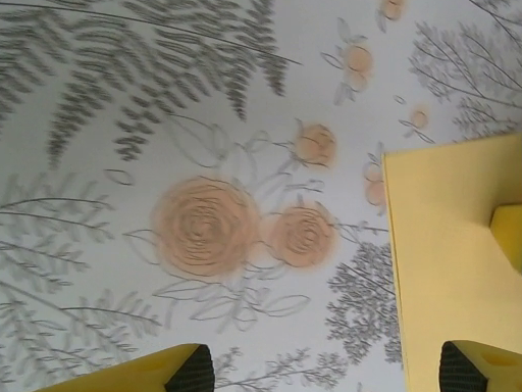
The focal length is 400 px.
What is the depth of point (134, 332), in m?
0.148
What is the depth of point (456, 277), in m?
0.215
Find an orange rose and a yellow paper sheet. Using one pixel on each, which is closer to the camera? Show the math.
Orange rose: pixel (205, 221), depth ~ 15.5 cm
Yellow paper sheet: pixel (461, 290), depth ~ 21.7 cm
Depths: 15.5 < 21.7
Answer: orange rose
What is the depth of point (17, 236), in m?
0.130
